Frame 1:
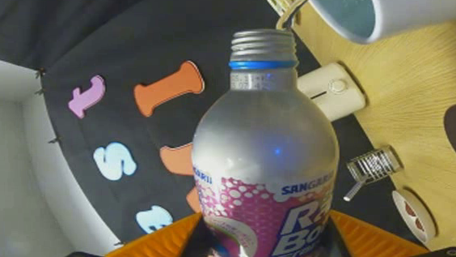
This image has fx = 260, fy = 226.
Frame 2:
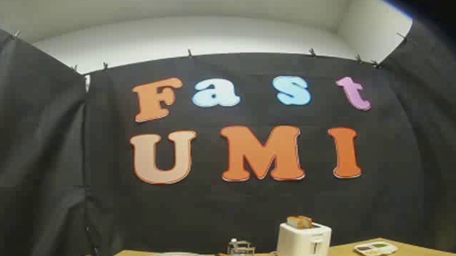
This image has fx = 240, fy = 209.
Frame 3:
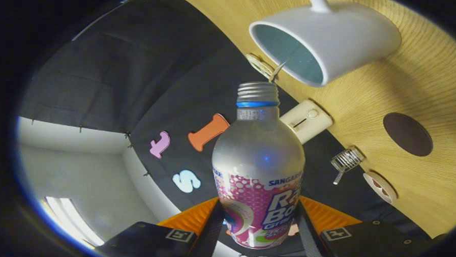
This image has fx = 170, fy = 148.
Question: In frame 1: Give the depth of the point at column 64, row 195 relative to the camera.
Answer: I'd say 126.4 centimetres.

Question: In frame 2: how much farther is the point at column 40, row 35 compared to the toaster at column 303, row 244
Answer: 116.7 centimetres behind.

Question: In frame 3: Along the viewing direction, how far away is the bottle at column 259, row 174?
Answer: Somewhere near 8.8 centimetres.

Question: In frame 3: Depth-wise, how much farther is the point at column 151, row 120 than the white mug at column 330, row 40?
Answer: The point at column 151, row 120 is 93.0 centimetres farther back.

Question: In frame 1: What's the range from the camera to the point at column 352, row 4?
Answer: About 10.4 centimetres from the camera.

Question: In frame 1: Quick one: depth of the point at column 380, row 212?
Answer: I'd say 73.9 centimetres.

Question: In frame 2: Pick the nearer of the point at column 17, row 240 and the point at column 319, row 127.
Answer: the point at column 17, row 240

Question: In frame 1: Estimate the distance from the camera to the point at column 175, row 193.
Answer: Estimated at 90.7 centimetres.

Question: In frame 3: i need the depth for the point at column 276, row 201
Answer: It's about 9.3 centimetres away.

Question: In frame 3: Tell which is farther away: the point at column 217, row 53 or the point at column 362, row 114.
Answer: The point at column 217, row 53, it's more distant.

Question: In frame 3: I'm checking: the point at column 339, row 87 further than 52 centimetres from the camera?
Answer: no

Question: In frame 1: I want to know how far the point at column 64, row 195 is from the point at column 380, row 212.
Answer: Close to 154.9 centimetres.

